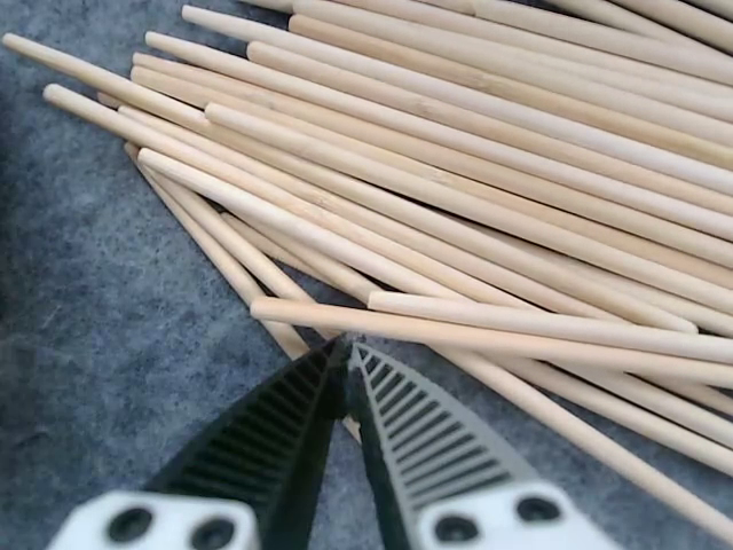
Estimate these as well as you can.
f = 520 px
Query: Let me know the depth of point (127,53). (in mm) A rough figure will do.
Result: About 146 mm.
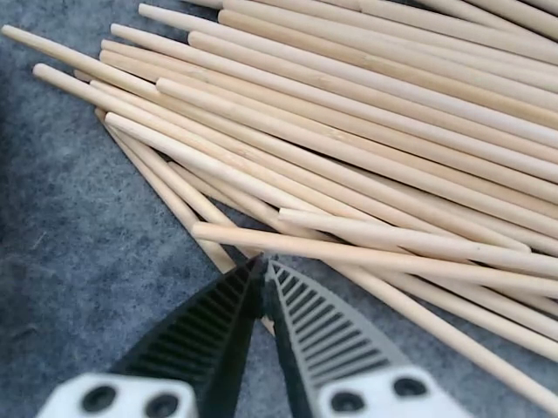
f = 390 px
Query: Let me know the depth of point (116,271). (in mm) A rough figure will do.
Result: About 138 mm.
